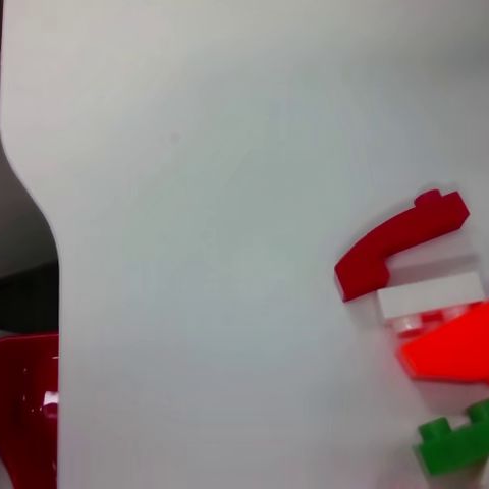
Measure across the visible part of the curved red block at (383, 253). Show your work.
Real size ≈ 4.9 cm
Endpoints: (340, 288), (460, 194)
Size in pixels = √((460 − 340)² + (288 − 194)²) = 152 px
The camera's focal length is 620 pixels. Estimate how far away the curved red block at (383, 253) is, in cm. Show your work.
Depth = focal length × real size ÷ size in pixels = 620 × 4.9 ÷ 152 = 20.0 cm
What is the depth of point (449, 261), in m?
0.209
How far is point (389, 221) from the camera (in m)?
0.202
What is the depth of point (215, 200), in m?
0.224
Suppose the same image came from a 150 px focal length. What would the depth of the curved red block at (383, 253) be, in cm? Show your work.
Depth = focal length × real size ÷ size in pixels = 150 × 4.9 ÷ 152 = 4.8 cm
